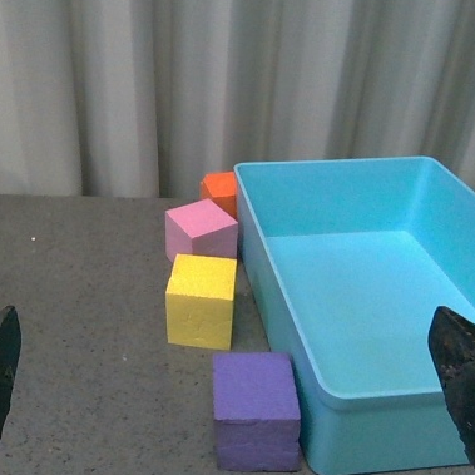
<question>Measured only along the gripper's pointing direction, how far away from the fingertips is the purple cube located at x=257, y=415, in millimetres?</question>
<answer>Approx. 142 millimetres</answer>
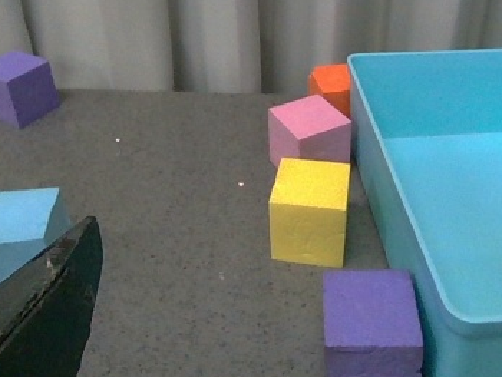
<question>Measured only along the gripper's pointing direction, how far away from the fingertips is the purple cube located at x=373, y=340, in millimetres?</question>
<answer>Approx. 143 millimetres</answer>
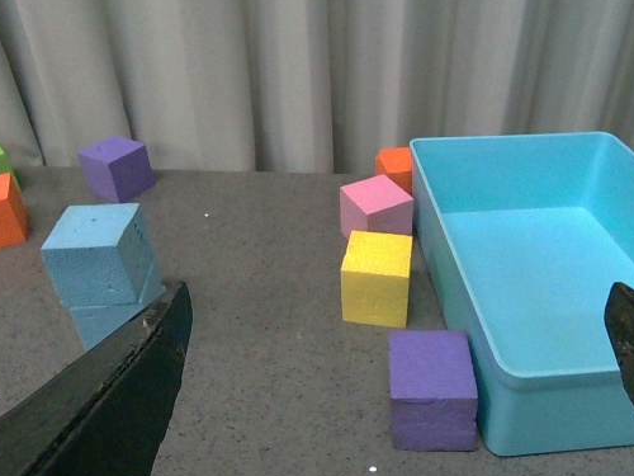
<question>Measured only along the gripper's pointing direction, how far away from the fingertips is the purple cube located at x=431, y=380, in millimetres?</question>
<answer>Approx. 152 millimetres</answer>
